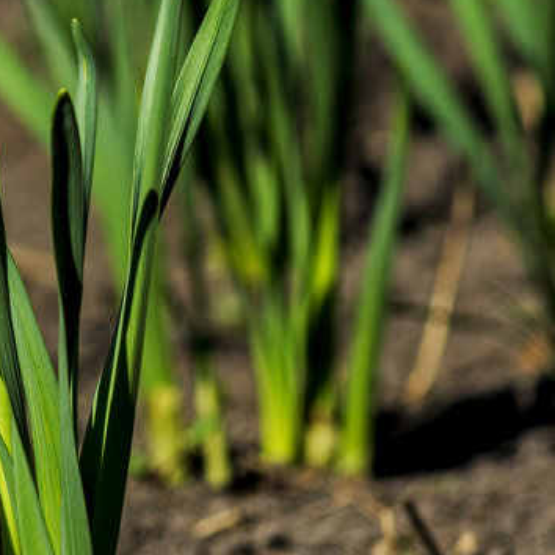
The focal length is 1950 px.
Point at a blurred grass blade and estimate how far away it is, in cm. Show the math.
Position in the image: (375, 303)
Edge pixels: (350, 472), (403, 93)
Apparent size = √((403 − 350)² + (472 − 93)²) = 383 px
True size ≈ 13.4 cm
Depth = focal length × true size ÷ apparent size = 1950 × 13.4 ÷ 383 = 68.2 cm
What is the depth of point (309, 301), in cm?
68.3
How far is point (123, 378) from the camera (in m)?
0.469
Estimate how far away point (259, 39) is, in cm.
65.8
